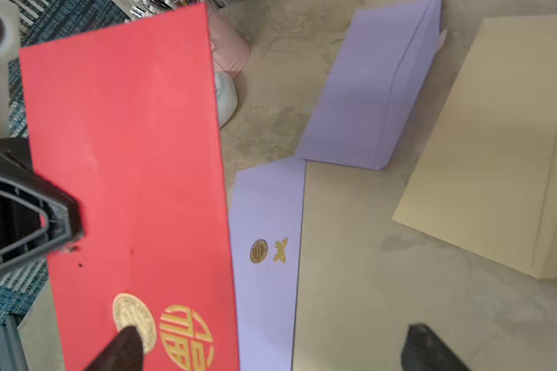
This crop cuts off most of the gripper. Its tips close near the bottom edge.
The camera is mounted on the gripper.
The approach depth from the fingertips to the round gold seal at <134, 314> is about 4.9 centimetres.
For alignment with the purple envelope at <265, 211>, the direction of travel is left.
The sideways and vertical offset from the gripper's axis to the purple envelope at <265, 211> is 1.0 centimetres left and 16.2 centimetres down.
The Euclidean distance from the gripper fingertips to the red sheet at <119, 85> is 11.6 centimetres.
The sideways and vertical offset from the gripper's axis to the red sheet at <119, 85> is 6.6 centimetres left and 4.1 centimetres up.
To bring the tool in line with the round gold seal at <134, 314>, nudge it left.
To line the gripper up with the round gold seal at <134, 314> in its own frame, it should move 6.2 centimetres left and 4.6 centimetres down.
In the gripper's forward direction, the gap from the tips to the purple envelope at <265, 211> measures 28.3 centimetres.
